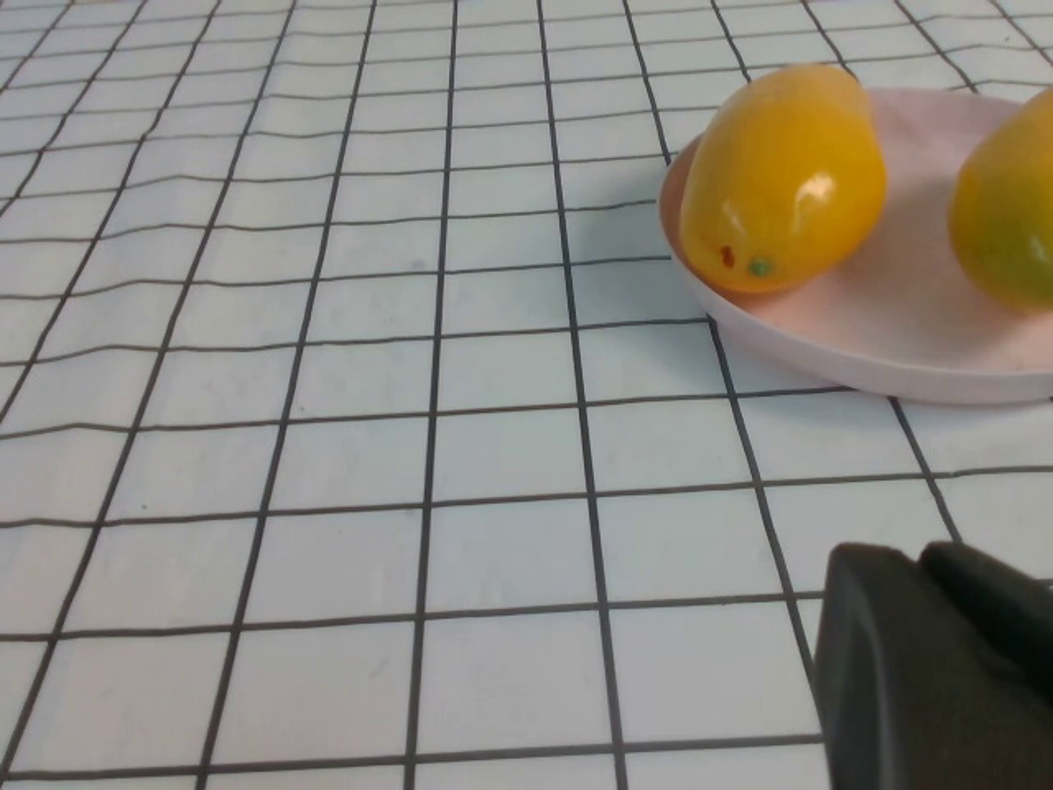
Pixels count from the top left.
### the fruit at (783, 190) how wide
6.4 cm

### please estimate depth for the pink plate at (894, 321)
33.6 cm

